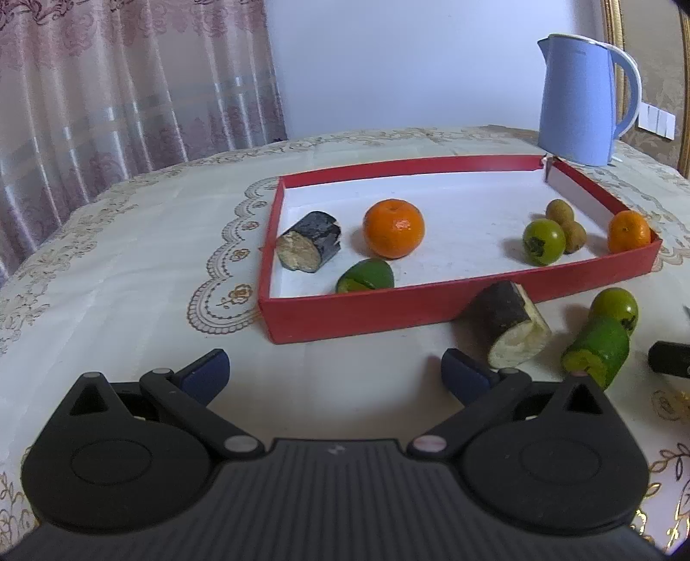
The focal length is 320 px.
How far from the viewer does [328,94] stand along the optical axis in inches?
42.92

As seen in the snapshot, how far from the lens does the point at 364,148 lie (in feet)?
1.552

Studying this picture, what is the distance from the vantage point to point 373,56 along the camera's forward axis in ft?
3.113

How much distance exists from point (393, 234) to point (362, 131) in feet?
1.437

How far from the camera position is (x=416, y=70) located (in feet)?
3.070

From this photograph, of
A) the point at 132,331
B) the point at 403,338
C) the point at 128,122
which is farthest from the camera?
the point at 128,122

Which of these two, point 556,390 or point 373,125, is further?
point 373,125

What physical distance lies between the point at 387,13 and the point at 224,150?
0.763m

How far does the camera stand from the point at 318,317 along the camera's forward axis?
0.161 meters

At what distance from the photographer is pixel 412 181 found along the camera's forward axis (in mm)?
309

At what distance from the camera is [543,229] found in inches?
7.54

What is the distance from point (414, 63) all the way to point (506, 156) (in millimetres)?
865

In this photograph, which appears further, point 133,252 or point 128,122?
point 128,122

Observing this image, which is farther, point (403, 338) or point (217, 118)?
point (217, 118)

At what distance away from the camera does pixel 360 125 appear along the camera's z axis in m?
1.128

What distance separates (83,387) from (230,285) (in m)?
0.158

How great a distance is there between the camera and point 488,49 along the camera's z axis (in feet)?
2.611

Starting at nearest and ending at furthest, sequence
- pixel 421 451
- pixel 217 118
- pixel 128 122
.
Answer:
pixel 421 451, pixel 128 122, pixel 217 118

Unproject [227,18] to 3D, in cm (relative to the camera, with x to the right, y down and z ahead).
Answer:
(-39.3, -91.6, 83.4)

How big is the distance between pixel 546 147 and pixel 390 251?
1.503ft

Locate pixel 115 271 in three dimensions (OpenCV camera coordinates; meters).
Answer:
(-0.219, -0.002, 0.263)

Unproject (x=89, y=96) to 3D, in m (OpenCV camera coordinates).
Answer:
(-0.616, -0.441, 0.526)

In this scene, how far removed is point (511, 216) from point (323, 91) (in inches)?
42.21
